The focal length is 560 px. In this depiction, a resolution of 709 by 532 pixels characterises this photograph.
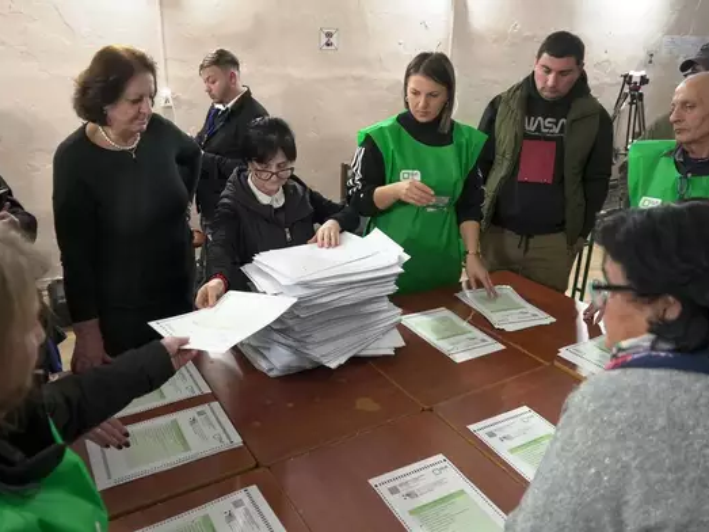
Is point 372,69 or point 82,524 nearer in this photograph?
point 82,524

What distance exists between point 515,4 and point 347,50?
4.90 feet

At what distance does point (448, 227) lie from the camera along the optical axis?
200cm

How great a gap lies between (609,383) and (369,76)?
3.56 metres

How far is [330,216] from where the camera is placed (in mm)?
1833

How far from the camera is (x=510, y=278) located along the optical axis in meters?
2.01

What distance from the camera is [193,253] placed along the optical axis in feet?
6.25

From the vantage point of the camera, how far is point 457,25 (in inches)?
162

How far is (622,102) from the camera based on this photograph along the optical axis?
17.1ft

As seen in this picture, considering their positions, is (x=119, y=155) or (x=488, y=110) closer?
(x=119, y=155)

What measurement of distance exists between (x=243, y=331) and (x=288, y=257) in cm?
34

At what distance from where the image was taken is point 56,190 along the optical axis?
4.88ft

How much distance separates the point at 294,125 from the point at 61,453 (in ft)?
10.9

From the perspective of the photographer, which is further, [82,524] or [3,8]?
[3,8]

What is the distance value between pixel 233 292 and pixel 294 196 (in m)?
0.52

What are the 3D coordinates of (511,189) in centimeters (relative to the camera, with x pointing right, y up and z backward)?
(67, 33, -240)

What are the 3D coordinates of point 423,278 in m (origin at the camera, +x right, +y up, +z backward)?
(0.25, -0.05, -1.99)

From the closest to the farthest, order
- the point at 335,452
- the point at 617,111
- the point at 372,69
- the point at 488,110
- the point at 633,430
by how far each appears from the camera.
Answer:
the point at 633,430, the point at 335,452, the point at 488,110, the point at 372,69, the point at 617,111

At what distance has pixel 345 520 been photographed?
0.90 meters

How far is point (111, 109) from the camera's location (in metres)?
1.50

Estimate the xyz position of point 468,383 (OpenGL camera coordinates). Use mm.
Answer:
(267, -276, -1317)

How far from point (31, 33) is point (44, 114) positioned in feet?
1.35

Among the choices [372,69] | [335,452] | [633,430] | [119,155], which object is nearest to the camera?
[633,430]
